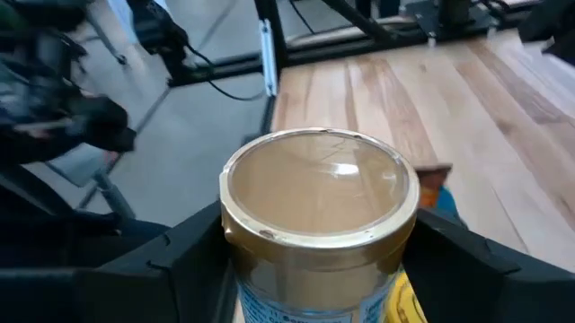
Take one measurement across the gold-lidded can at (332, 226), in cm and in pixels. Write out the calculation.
Actual size ≈ 5.1 cm
Opposite edges: (225, 231), (414, 223)
Size in the image = √((414 - 225)² + (231 - 223)²) = 189 px
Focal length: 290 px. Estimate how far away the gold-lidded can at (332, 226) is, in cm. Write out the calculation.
Depth = focal length × actual size / size in the image = 290 × 5.1 / 189 = 7.8 cm
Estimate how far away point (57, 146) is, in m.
0.370
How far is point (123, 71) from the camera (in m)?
3.529
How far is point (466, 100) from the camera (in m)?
0.439
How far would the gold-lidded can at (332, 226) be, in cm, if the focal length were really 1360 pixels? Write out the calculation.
Depth = focal length × actual size / size in the image = 1360 × 5.1 / 189 = 36.7 cm
